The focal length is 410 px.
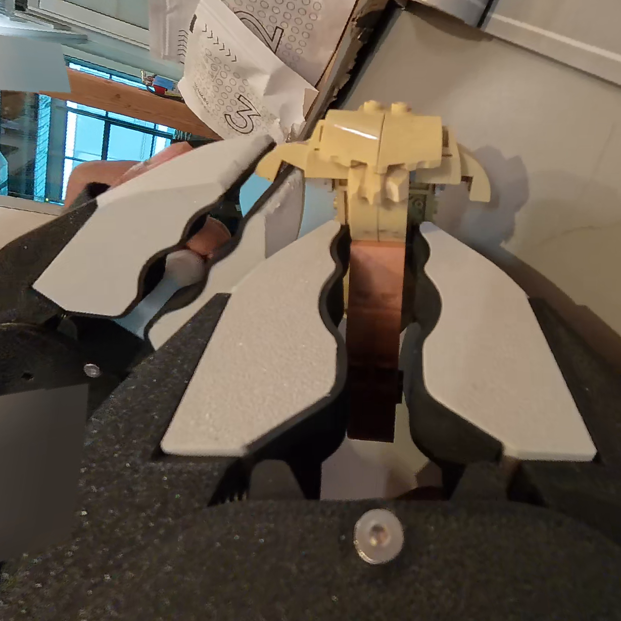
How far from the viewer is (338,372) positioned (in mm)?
78

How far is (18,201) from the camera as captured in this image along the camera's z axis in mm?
3873

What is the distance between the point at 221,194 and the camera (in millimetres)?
129

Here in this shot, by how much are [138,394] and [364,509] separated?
0.045m

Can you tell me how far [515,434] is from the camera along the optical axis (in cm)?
6.4

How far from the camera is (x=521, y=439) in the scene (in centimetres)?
6.3

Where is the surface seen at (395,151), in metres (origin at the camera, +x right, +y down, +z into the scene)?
(0.022, -0.040, 0.096)

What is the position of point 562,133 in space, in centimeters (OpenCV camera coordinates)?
(7.6, -5.4, 10.6)

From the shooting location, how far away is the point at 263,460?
69mm

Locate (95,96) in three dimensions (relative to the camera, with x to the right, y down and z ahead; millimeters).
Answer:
(-1288, -1340, 2603)

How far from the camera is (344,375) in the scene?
0.252 feet

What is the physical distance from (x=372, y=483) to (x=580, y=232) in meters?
0.148

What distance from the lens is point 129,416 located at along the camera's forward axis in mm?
76

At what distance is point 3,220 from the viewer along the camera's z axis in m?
3.726

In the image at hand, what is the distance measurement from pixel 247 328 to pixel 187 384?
0.052ft

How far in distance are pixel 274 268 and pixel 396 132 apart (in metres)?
0.047

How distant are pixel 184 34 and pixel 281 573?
1.333ft
